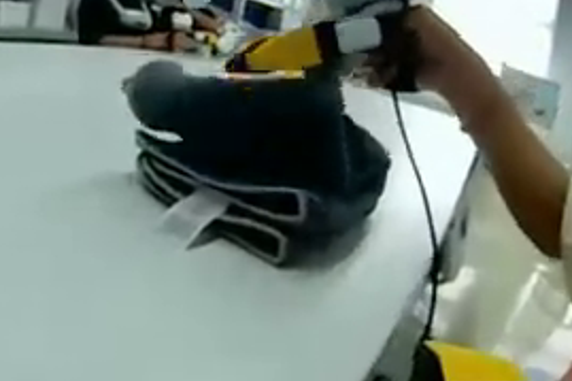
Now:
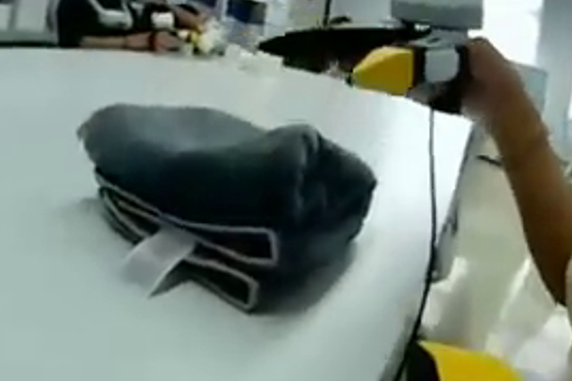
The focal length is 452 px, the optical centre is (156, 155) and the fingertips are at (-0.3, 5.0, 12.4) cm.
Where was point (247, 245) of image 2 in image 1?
[276, 204]
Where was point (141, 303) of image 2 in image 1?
[177, 256]
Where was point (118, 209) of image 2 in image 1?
[155, 173]
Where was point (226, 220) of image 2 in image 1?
[257, 181]
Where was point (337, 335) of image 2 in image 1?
[355, 294]
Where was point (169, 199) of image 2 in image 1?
[204, 159]
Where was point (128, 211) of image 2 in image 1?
[165, 174]
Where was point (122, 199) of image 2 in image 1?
[160, 162]
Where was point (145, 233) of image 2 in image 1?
[180, 194]
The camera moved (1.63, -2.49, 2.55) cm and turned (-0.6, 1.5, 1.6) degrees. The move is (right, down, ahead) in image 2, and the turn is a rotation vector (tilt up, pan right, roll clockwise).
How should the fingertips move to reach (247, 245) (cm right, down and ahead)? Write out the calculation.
In image 1: (276, 204)
Lens distortion: small
Corrected for the turn = (276, 204) rotated by (0.6, -1.5, -1.6) degrees = (265, 196)
Disparity in y = 196 - 245 = -49 px
Pixels from centre = 196 - 155 = 41 px
Depth = (focal length · move down - pixels from centre · move ahead) / disparity = (452 · (-2.49) - 41 · 2.55) / (-49) = (-1125.48 - 104.55) / (-49) = -1230.03 / (-49) = 25.1 cm
Right of the camera ≈ 5.3 cm
Down from the camera ≈ 5.2 cm
From the fingertips = (right, down, depth) - fingertips = (5.3, 5.2, 25.1) - (-0.3, 5.0, 12.4) = (5.6, 0.2, 12.7) cm
If I closed now, would that point be between the fingertips? no
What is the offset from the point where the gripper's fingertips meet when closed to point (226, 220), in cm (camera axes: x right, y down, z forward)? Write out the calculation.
In image 1: (257, 181)
Lens distortion: small
Corrected for the turn = (257, 181) rotated by (0.6, -1.5, -1.6) degrees = (245, 173)
Disparity in y = 173 - 220 = -47 px
Pixels from centre = 173 - 155 = 18 px
Depth = (focal length · move down - pixels from centre · move ahead) / disparity = (452 · (-2.49) - 18 · 2.55) / (-47) = (-1125.48 - 45.9) / (-47) = -1171.38 / (-47) = 24.9 cm
Right of the camera = (x - centre x) · depth / focal length = (226 - 156) · 24.9 / 452 = 3.9 cm
Down from the camera = (y - centre y) · depth / focal length = (220 - 155) · 24.9 / 452 = 3.6 cm
From the fingertips = (right, down, depth) - fingertips = (3.9, 3.6, 24.9) - (-0.3, 5.0, 12.4) = (4.2, -1.4, 12.5) cm
If I closed now, would that point be between the fingertips? no
